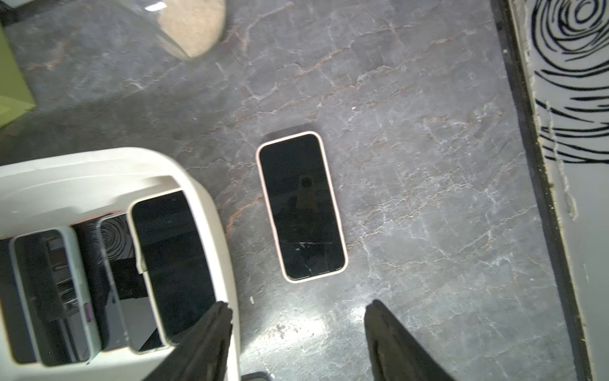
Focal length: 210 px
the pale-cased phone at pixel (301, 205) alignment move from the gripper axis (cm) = right: 0.1; down: 3.6
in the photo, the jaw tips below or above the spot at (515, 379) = above
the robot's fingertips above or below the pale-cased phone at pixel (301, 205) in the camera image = below
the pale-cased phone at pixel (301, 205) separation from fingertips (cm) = 15.1
